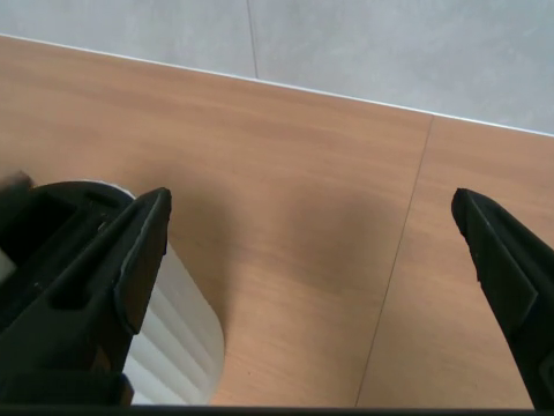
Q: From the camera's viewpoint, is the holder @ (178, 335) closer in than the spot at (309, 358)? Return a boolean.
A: true
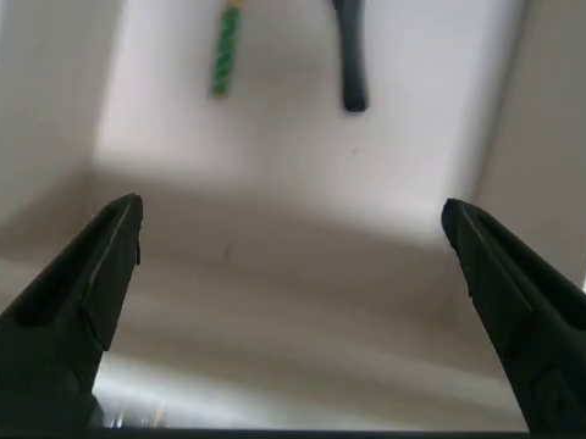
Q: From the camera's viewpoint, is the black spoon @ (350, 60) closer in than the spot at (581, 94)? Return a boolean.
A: false
